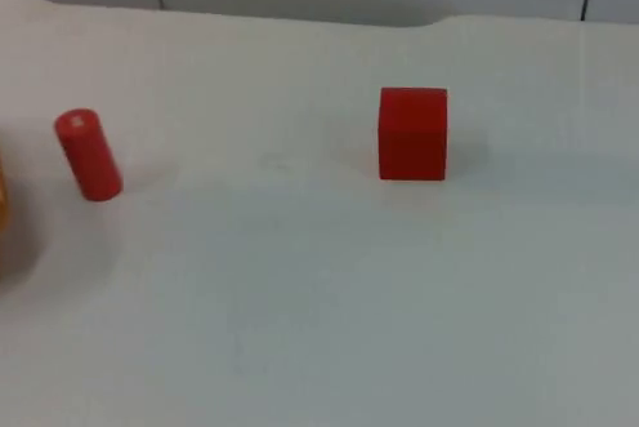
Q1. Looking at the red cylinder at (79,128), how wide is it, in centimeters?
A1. About 2.7 cm

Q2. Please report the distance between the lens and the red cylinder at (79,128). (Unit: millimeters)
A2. About 524 mm

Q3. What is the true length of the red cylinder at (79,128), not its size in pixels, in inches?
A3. About 2.5 in

